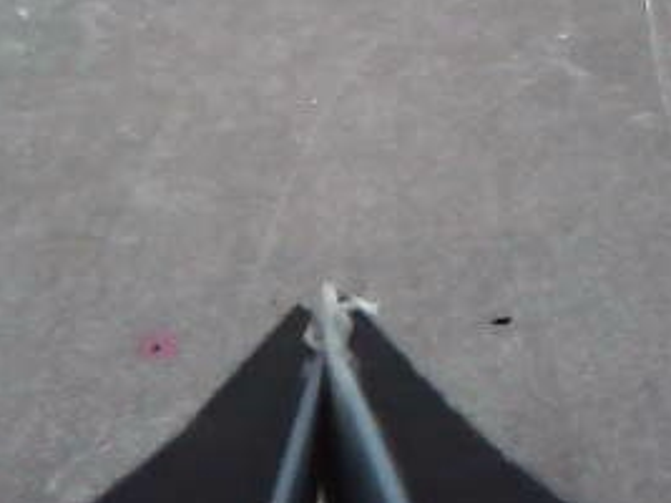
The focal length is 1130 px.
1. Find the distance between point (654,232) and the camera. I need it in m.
0.318 m.
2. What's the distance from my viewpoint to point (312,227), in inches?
13.1 in.
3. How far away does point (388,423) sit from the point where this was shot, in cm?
10.1 cm.
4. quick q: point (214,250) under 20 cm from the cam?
Nope.
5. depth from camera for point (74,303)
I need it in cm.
31.6 cm.
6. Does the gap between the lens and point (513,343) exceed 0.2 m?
Yep.
